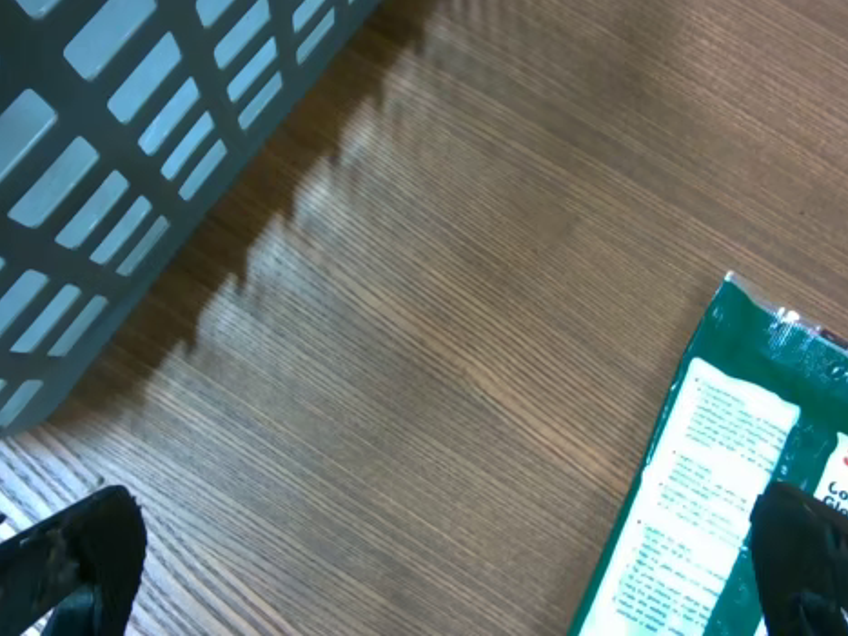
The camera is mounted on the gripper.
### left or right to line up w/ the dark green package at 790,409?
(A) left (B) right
B

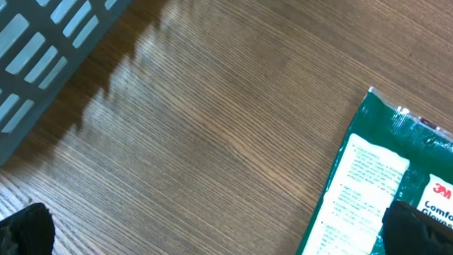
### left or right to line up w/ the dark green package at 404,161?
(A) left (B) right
B

